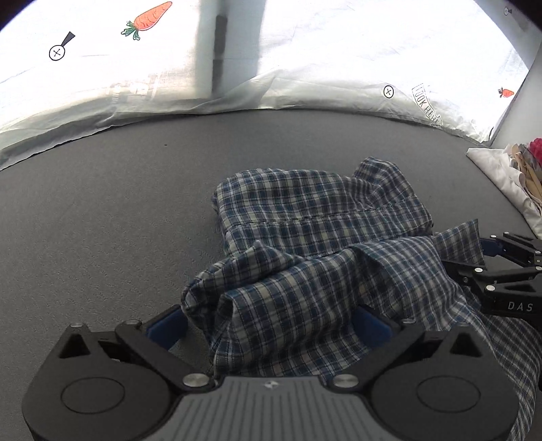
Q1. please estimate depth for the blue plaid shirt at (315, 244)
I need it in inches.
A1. 6.3

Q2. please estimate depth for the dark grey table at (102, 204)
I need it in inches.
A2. 7.8

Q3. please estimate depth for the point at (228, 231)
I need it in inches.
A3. 6.0

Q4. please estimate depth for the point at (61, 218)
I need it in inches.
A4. 7.1

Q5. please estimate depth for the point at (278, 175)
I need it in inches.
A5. 7.1

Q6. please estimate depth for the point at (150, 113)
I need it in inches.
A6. 11.2

